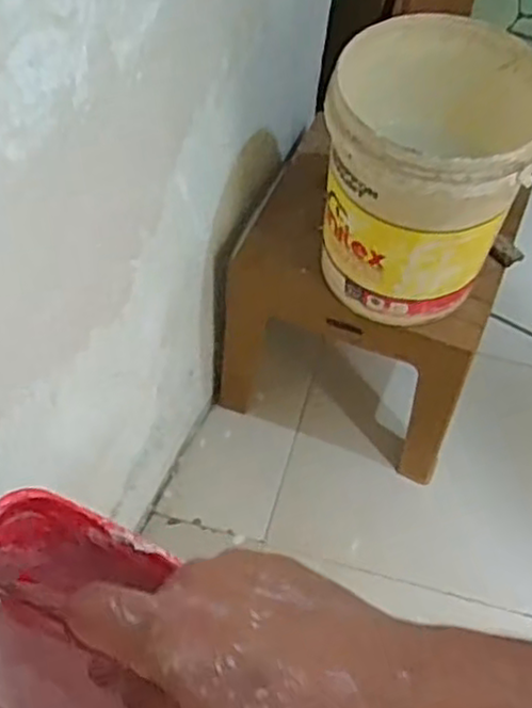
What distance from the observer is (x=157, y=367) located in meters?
1.309

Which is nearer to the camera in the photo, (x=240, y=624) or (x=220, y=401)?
(x=240, y=624)

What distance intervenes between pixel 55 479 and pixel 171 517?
54.4cm

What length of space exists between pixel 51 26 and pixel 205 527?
42.33 inches

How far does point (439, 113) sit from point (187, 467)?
2.897ft

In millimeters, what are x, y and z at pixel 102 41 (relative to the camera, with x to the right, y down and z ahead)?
(-167, -318, 816)

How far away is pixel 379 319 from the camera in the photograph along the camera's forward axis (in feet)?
4.296

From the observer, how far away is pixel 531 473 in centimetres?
183.8

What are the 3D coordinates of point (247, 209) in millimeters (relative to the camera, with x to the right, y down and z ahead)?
(-34, -268, 1467)

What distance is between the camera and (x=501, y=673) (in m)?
0.238

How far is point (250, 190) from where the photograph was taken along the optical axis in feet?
4.721

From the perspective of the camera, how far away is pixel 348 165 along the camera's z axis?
3.570 feet

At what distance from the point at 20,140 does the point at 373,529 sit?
3.703 feet

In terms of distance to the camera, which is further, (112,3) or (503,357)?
(503,357)

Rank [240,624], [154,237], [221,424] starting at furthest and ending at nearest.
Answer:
[221,424]
[154,237]
[240,624]

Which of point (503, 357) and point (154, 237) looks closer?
point (154, 237)

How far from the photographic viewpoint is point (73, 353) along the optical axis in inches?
39.52

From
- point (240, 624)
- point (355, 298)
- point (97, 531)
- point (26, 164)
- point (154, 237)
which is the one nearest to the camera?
point (240, 624)

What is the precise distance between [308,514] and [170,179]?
79.5 centimetres

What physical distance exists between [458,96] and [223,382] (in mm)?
788

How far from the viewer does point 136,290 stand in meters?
1.119

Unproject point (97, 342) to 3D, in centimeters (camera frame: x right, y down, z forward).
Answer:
(-23.3, -1.4, 105.9)

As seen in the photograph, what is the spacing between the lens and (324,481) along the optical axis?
1.609 m
